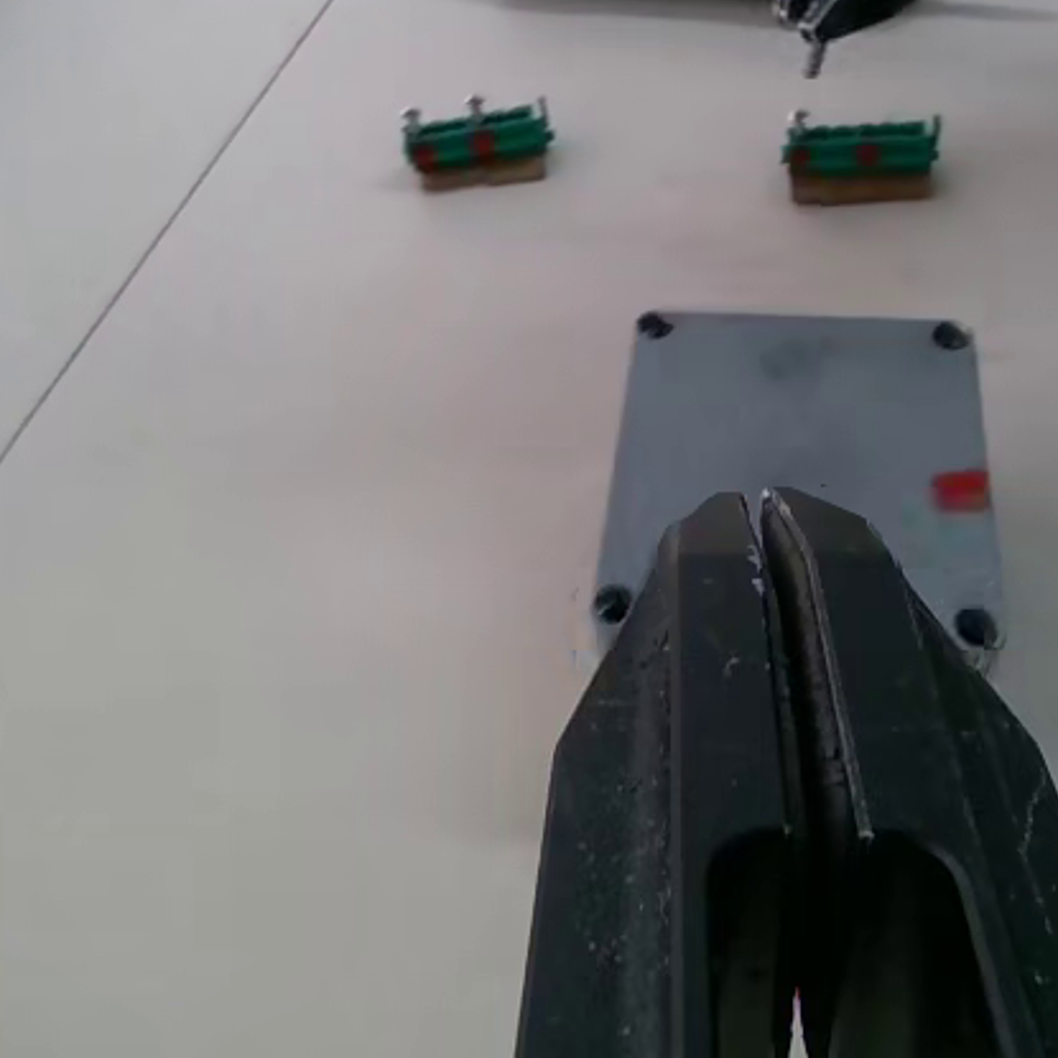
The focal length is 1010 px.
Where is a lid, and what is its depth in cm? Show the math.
Pixel: (799, 447)
Endpoints: (611, 479), (990, 496)
Span in pixels = sqrt((990 - 611)**2 + (496 - 479)**2) = 379 px
Real span ~ 7.1 cm
Distance from the camera = focal length * real span / span in pixels = 1010 * 7.1 / 379 = 18.9 cm
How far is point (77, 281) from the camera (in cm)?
31.8
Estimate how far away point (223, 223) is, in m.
0.331
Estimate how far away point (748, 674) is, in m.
0.066
